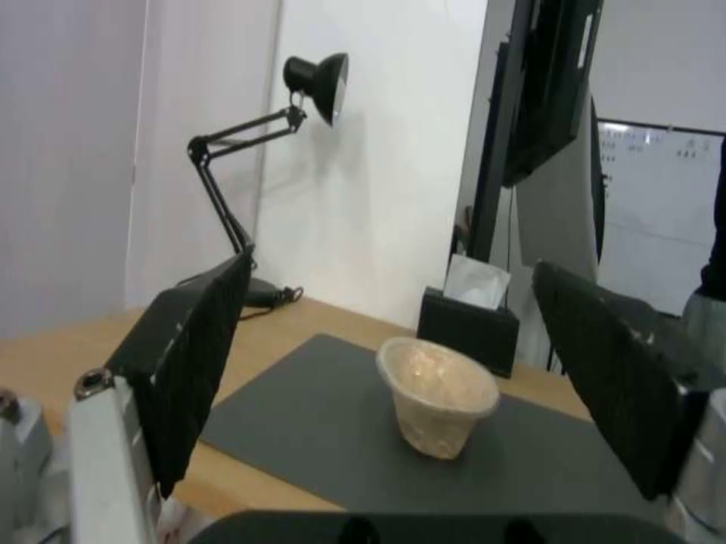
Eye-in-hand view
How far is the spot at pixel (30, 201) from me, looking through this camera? 807 millimeters
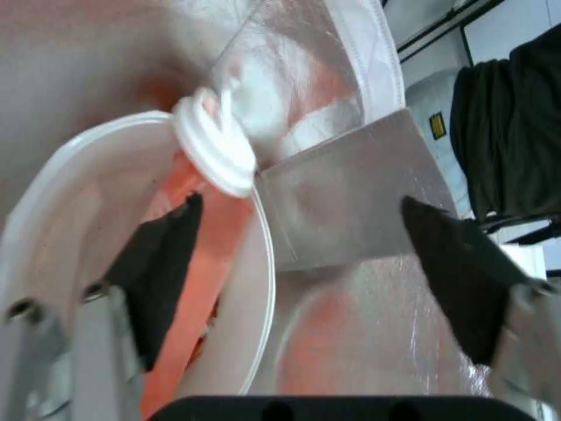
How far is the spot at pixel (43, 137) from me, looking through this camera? 222 millimeters
